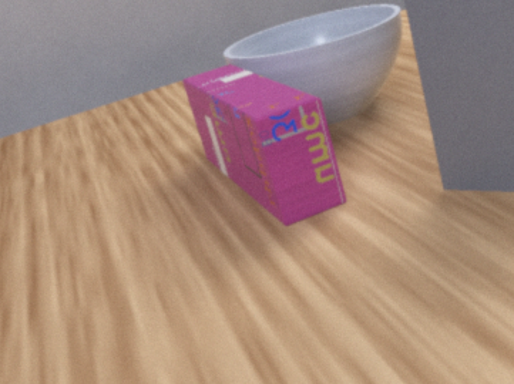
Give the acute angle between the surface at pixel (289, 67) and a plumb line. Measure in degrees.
9
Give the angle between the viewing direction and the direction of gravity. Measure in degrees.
70
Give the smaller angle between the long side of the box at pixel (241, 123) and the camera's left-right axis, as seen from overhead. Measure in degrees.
72
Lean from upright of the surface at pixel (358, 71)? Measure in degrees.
24
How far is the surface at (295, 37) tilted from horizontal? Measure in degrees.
79
